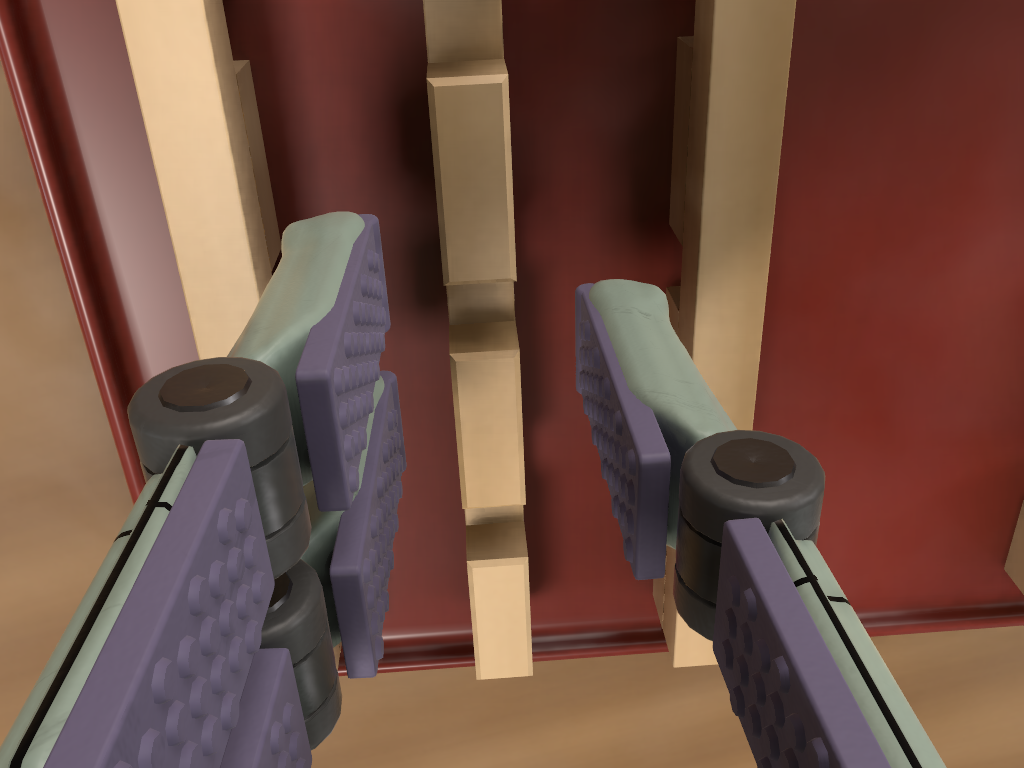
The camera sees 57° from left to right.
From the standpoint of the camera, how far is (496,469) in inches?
6.82

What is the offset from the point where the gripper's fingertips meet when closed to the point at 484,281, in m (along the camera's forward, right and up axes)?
(0.022, -0.001, 0.019)

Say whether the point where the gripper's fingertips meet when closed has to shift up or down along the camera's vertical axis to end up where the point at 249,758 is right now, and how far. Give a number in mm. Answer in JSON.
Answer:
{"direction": "down", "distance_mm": 32}

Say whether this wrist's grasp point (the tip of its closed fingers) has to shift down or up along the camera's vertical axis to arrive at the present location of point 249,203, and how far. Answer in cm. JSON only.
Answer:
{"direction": "up", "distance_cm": 3.1}

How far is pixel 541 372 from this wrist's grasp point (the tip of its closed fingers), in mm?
59

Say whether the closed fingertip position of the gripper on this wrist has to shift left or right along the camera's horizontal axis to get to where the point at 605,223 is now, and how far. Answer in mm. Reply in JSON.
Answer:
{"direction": "right", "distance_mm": 21}

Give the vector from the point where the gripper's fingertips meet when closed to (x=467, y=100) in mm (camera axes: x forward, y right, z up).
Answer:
(7, -3, 44)

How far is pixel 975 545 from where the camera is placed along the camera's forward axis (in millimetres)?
221

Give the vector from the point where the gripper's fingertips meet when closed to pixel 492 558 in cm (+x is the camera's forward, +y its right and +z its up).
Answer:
(5.2, 0.0, -3.2)

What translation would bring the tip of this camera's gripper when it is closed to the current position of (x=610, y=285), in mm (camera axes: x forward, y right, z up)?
(7, 18, 17)

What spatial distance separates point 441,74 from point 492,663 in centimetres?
11.9

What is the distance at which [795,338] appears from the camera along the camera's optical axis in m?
0.191

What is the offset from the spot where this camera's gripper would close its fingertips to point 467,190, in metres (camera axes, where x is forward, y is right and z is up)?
(0.014, -0.004, 0.032)

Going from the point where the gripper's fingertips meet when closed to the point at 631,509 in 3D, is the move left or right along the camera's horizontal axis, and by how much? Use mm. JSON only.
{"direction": "right", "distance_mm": 17}

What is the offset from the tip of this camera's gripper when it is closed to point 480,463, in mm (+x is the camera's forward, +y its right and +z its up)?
(40, -2, -12)

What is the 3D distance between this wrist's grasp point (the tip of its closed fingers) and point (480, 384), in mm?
32

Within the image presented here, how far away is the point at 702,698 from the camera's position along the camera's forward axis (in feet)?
0.811

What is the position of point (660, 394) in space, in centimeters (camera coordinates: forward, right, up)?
(11.3, 1.8, -0.1)
